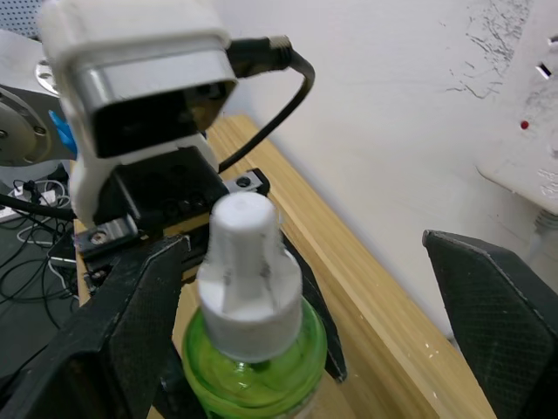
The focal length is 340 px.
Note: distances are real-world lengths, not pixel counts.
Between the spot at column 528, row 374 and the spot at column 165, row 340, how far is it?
About 3.0 inches
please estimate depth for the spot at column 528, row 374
About 2.4 inches
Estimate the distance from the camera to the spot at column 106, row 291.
About 2.7 inches
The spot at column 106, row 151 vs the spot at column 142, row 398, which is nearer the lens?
The spot at column 142, row 398
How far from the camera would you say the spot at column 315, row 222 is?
About 17.3 inches
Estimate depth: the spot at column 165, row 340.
About 3.2 inches
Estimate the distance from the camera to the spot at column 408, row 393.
About 11.3 inches
